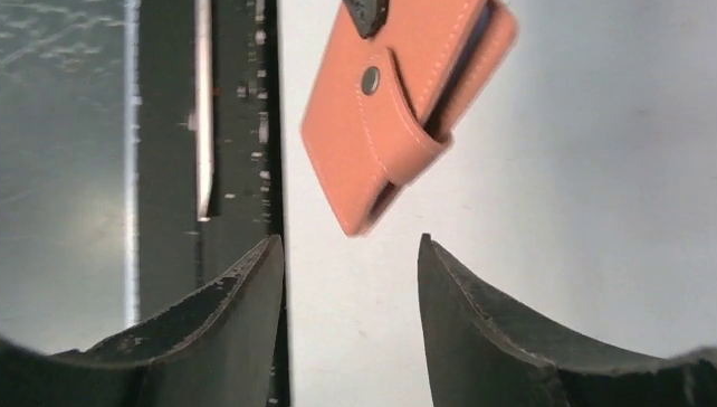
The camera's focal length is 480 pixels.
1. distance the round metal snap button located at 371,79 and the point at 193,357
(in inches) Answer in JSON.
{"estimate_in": 5}
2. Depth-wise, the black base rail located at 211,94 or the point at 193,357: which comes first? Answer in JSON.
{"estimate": "point at 193,357"}
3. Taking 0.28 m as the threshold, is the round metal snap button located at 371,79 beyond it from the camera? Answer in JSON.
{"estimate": false}
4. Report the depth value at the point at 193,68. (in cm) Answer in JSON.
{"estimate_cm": 39}
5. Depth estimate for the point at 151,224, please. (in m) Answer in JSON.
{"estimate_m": 0.39}
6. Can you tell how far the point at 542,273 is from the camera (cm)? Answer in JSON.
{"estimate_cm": 32}
